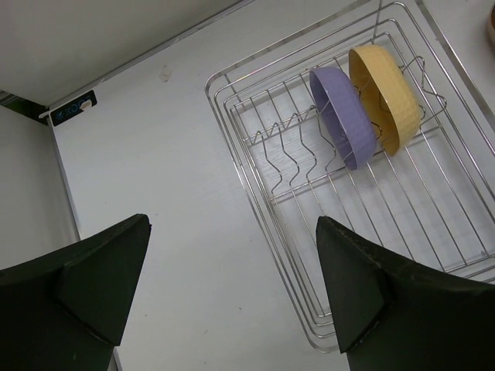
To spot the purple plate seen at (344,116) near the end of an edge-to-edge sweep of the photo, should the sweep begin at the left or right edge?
left
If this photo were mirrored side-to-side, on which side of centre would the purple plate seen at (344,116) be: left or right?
left
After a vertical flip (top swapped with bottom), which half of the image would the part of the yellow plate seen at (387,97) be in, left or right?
right
